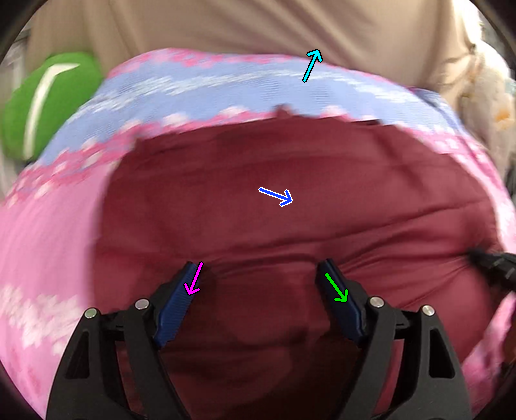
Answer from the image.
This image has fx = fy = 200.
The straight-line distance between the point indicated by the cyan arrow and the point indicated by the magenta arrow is 61 cm.
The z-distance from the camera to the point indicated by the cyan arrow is 40 cm.
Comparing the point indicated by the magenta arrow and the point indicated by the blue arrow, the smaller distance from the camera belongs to the point indicated by the magenta arrow.
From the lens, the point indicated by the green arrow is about 8 cm away.
